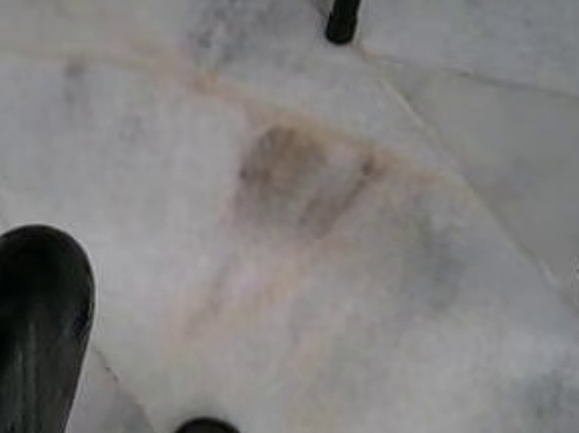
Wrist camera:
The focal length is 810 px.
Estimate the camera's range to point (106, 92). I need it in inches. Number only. 25.8
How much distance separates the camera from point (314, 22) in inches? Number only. 26.4
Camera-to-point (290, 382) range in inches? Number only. 24.8
